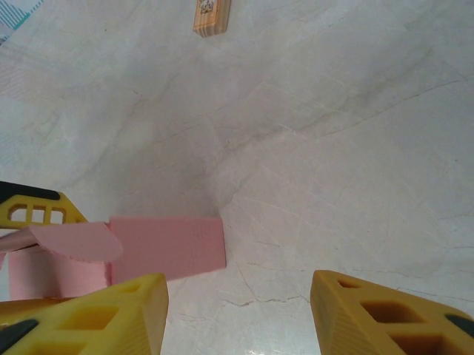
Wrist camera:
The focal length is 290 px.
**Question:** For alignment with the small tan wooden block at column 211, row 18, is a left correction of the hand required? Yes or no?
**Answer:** Yes

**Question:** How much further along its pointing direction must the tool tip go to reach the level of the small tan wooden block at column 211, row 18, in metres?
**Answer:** About 0.221 meters

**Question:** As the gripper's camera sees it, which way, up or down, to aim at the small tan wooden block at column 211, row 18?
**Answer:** Up

